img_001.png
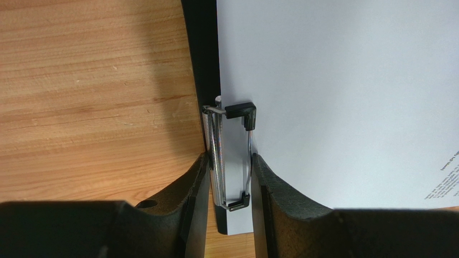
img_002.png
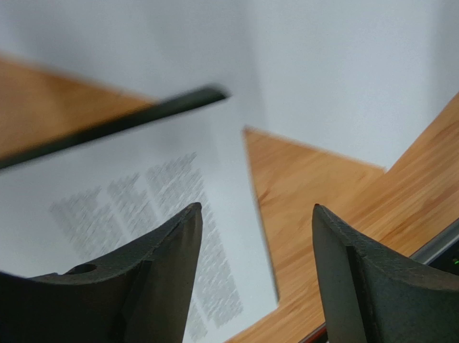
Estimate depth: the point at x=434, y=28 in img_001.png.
Around 10.9 cm

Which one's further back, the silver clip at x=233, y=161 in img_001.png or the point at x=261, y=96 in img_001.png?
The silver clip at x=233, y=161 in img_001.png

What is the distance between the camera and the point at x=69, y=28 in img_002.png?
Around 14.6 cm

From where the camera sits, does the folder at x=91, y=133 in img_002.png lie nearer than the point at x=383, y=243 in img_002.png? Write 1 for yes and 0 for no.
1

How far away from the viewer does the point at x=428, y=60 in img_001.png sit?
Around 12.0 cm

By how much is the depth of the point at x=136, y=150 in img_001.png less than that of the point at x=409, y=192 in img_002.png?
18.1 cm

